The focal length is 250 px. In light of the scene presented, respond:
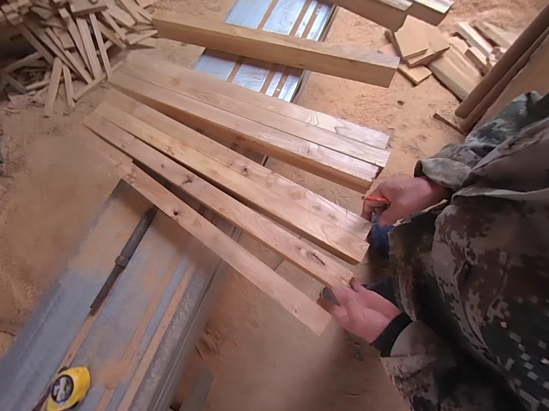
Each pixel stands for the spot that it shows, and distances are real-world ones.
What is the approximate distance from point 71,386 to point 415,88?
2.159 m

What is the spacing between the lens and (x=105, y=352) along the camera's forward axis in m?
0.473

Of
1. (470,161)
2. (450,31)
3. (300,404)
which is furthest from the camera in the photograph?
(450,31)

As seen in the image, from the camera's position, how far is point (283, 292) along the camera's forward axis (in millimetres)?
433

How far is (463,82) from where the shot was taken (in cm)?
162.6

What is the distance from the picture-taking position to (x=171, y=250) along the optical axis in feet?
1.784

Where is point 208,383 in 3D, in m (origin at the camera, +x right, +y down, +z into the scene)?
(-0.300, 0.807, 1.133)

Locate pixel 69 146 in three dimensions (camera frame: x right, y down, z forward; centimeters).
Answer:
(-145.8, -41.9, 177.9)

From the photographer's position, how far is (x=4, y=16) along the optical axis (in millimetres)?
1449

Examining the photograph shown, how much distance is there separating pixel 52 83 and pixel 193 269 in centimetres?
220.3

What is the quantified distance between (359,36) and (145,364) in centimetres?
234.7

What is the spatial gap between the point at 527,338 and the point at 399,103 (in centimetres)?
184.4

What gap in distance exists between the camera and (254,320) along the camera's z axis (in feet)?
4.280

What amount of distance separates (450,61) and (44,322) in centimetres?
233.4

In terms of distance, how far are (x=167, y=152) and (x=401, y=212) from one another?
490 mm

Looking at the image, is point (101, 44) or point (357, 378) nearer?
point (357, 378)

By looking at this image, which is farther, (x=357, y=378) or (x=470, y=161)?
(x=357, y=378)

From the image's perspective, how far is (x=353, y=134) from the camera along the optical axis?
53.9 centimetres

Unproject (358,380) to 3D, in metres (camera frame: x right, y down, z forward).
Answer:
(0.397, 0.832, 1.187)

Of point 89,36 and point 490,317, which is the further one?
point 89,36

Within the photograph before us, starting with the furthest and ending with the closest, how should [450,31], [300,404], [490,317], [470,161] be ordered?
1. [450,31]
2. [300,404]
3. [470,161]
4. [490,317]

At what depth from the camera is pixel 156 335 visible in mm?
479

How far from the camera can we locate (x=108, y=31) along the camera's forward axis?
1842mm
